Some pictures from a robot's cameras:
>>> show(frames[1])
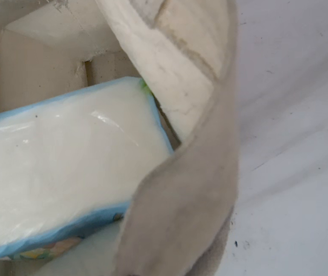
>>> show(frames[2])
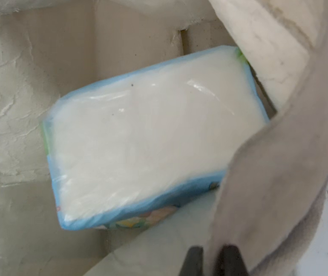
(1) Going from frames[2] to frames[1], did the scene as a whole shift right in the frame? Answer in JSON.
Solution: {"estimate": "no"}
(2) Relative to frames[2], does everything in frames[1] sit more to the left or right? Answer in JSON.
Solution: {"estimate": "left"}
